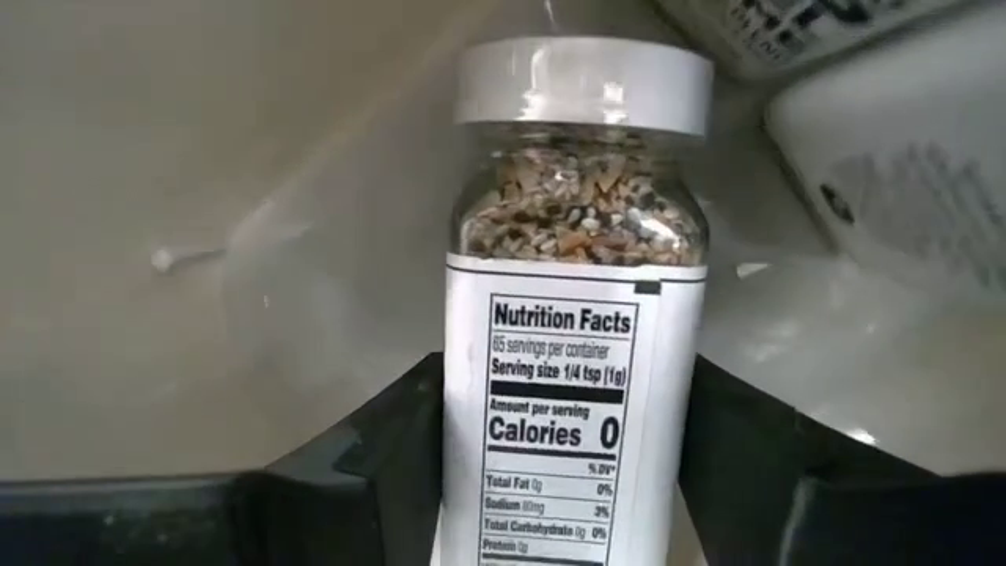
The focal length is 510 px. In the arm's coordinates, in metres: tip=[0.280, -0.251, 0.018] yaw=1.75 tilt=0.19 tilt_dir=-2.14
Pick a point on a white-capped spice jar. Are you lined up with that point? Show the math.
White-capped spice jar: at (582, 235)
Where the gripper would land: (563, 371)
Gap right in the image: about 0.003 m
Gap up in the image: about 0.032 m
Image right, in the arm's axes = (cos(yaw), sin(yaw)) = (cos(1.75), sin(1.75)) = (-0.178, 0.984)
Image up, in the arm's axes = (-sin(yaw), cos(yaw)) = (-0.984, -0.178)
Move = gap right * image right + gap up * image up = 0.003 * (-0.178, 0.984) + 0.032 * (-0.984, -0.178) = (-0.032, -0.003) m
Goal = tip + move = (0.280, -0.251) + (-0.032, -0.003) = (0.248, -0.254) m
Length of the move = sqrt((-0.032)^2 + (-0.003)^2) = 0.032 m
Lined up (within 0.02 m)? 0.032 >= 0.02, so no
